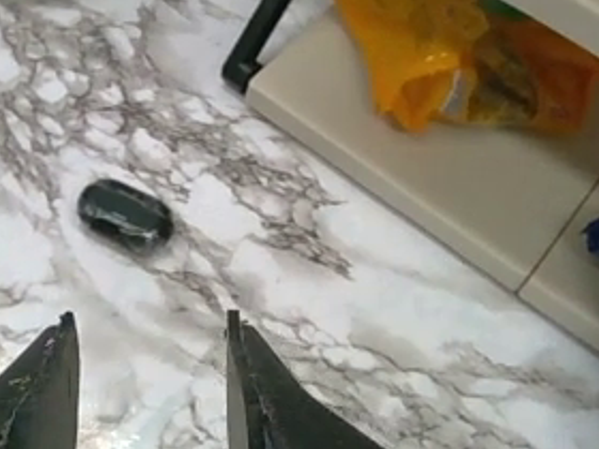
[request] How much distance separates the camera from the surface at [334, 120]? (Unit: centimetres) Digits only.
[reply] 59.3
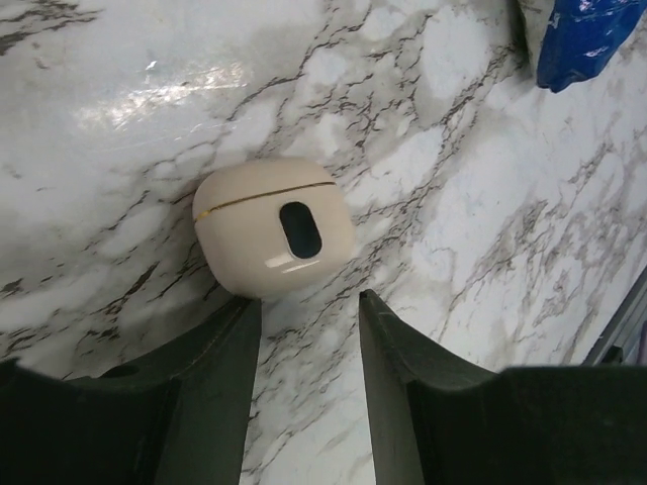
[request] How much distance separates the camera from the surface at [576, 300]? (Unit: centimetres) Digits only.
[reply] 37.6
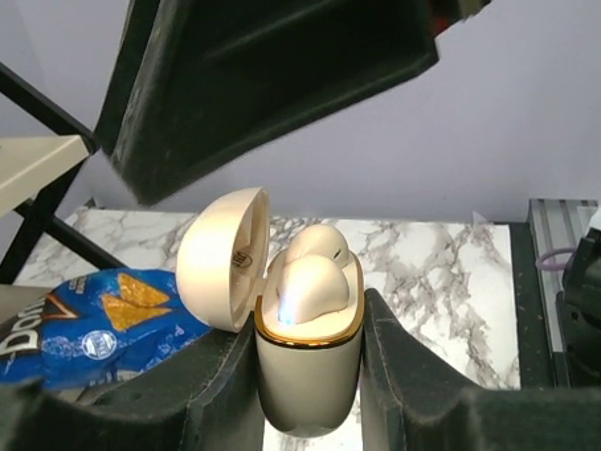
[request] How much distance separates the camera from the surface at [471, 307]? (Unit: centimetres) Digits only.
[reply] 57.6
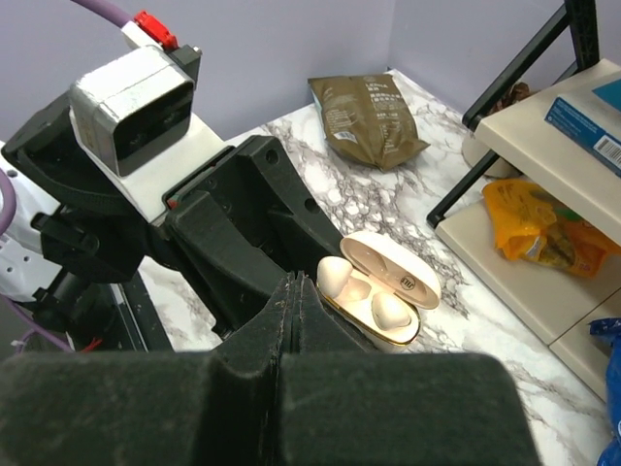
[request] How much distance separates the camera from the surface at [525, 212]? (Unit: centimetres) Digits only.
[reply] 53.5
